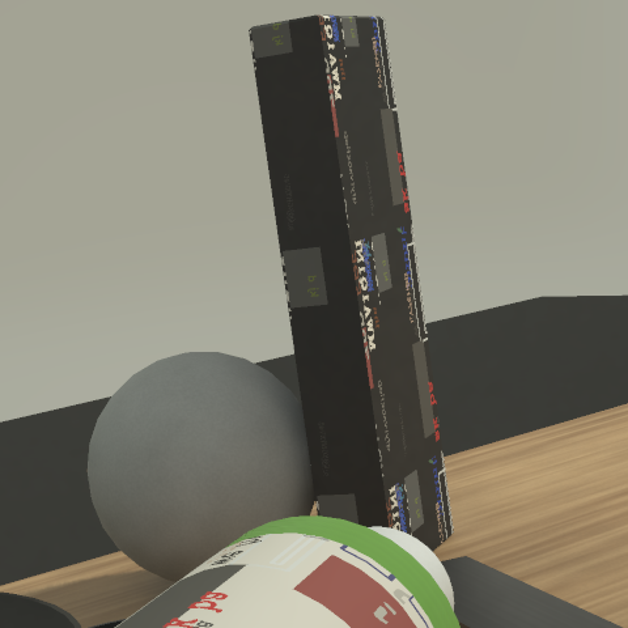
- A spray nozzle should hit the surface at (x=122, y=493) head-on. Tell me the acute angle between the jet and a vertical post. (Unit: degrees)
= 90
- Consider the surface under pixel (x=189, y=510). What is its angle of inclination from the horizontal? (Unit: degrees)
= 79
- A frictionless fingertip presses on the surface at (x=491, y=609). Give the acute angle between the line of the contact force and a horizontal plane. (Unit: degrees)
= 90
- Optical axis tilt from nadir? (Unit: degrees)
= 84
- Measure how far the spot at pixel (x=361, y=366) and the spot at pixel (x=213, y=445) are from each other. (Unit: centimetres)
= 4
